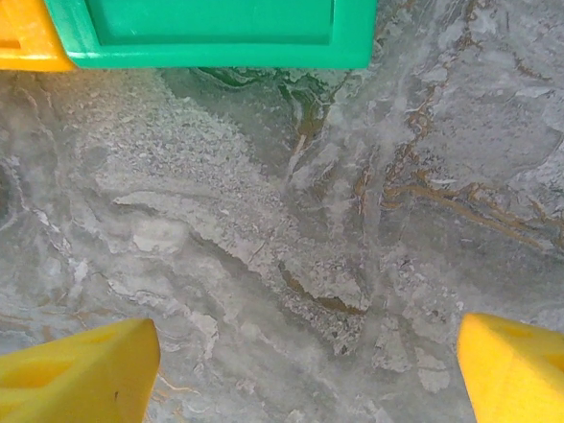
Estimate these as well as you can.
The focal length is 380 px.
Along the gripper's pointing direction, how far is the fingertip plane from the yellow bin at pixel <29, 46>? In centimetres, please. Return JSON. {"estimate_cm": 8.8}
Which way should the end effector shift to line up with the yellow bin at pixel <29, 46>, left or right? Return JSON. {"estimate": "left"}
